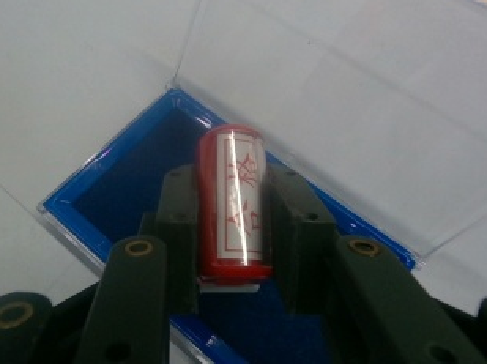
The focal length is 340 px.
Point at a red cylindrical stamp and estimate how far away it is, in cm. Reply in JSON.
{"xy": [230, 164], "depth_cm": 9.6}
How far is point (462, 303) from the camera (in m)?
0.152
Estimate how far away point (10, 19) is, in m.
0.203
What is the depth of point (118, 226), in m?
0.139
